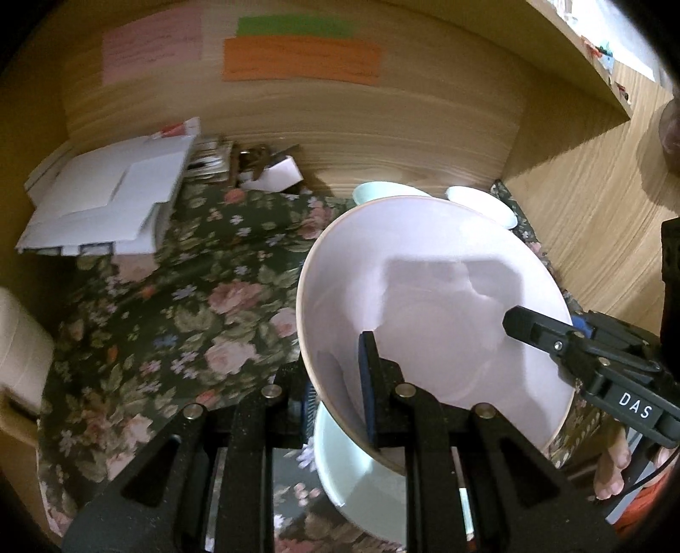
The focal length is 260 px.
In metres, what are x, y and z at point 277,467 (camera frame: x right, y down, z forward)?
(-0.048, 0.148, 0.157)

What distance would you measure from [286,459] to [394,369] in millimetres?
143

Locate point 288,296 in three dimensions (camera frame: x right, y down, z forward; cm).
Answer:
(-5.6, 2.4, 27.7)

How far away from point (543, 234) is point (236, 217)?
1.632 feet

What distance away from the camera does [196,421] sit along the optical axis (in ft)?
0.199

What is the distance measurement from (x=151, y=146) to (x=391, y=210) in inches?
9.61

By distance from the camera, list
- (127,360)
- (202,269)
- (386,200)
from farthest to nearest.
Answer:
(202,269), (127,360), (386,200)

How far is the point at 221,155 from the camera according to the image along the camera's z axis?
0.240 m

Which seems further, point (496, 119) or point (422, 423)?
point (496, 119)

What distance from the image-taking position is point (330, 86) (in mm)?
278

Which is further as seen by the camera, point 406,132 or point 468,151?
point 468,151

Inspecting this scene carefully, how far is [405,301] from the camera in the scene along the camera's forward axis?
0.156 meters

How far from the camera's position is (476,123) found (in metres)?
0.355

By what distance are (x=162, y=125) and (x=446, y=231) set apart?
1.171 feet

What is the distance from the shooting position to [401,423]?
6.7cm

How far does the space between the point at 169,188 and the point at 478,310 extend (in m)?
0.247

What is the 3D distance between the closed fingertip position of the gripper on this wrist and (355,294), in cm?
2.8

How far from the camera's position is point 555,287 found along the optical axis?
0.122 metres

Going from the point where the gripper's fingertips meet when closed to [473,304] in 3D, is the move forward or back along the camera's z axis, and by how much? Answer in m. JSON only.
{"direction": "forward", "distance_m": 0.029}

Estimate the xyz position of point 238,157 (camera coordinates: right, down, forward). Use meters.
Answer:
(-0.131, -0.150, 0.293)

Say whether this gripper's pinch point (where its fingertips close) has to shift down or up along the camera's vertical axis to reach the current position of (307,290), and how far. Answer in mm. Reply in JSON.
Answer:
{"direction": "up", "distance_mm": 28}

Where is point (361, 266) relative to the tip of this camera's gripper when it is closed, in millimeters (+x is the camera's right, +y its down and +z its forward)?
(12, -39, 13)

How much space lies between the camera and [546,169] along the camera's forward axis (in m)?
0.334

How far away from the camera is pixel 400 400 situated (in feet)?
0.235

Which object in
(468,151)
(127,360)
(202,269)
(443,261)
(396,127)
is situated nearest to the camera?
(443,261)

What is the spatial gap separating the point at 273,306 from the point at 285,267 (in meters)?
0.055

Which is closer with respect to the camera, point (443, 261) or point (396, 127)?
point (443, 261)
